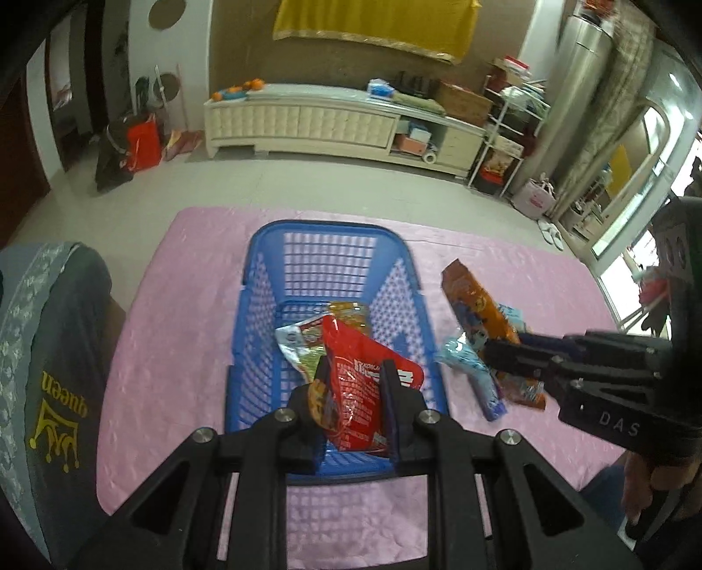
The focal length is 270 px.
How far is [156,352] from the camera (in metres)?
0.29

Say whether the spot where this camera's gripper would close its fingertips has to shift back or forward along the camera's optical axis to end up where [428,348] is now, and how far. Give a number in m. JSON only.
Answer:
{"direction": "forward", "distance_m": 0.104}

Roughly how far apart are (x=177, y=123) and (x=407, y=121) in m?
1.55

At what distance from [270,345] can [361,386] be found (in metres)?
0.24

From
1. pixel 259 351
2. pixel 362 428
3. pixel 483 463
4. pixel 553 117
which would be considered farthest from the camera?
pixel 553 117

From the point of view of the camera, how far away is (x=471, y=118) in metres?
1.28

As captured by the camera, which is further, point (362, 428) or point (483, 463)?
point (362, 428)

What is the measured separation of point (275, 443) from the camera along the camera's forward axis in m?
0.06

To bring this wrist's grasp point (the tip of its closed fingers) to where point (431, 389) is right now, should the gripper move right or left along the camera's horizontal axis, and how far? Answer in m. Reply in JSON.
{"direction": "right", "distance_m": 0.066}

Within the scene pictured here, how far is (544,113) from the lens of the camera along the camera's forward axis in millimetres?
1071

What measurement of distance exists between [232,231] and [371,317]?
0.948 ft

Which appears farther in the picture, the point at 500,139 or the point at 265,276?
the point at 500,139

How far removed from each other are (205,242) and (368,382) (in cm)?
42.9

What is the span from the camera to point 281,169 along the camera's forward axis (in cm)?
132.2

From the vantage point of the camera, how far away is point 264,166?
131.7 centimetres

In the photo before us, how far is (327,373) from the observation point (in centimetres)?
9.8

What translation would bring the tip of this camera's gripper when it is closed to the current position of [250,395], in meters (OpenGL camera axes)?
(-0.093, -0.057, -0.085)

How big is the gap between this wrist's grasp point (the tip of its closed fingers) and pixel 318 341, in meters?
0.22

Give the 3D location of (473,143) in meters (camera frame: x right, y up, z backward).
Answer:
(0.731, 0.931, -1.372)

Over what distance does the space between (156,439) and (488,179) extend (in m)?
1.94

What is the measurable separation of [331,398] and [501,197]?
6.572ft

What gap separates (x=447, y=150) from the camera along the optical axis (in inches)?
56.38

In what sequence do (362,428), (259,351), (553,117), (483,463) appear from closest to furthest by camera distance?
(483,463) < (362,428) < (259,351) < (553,117)

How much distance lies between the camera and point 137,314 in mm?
309

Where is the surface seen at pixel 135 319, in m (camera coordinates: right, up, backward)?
(-0.331, -0.040, -0.303)

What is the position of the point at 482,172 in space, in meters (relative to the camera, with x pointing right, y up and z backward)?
(0.832, 0.790, -1.501)

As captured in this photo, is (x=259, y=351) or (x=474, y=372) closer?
(x=259, y=351)
